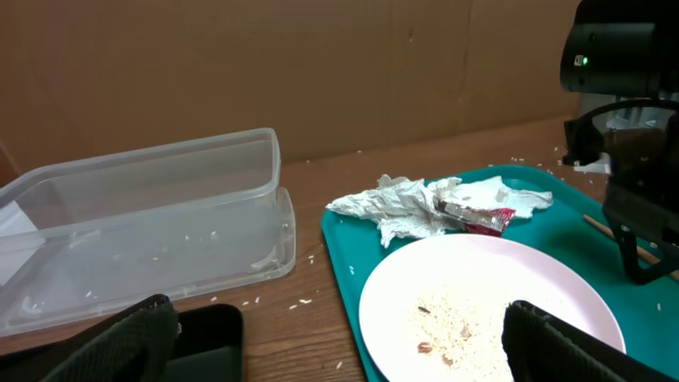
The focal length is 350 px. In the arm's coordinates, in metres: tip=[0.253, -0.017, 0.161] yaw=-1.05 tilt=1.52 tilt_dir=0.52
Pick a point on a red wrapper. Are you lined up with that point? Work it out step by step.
Red wrapper: pixel (474, 216)
Where the gripper would land if it went straight down: below the picture
Offset right in the picture ~ 0.124 m
Offset up in the picture ~ 0.226 m
Picture right, in the arm's axes = (cos(yaw), sin(yaw)) = (cos(-1.05), sin(-1.05)) = (0.498, -0.867)
Picture up, in the arm's axes = (-sin(yaw), cos(yaw)) = (0.867, 0.498)
Move = offset right * picture right + offset up * picture up = 0.124 * (0.498, -0.867) + 0.226 * (0.867, 0.498) = (0.258, 0.005) m
Goal = tip + move = (0.253, -0.017) + (0.258, 0.005) = (0.511, -0.012) m
Length of the move = sqrt(0.258**2 + 0.005**2) = 0.258 m
Lined up (within 0.02 m)? 0.258 >= 0.02, so no
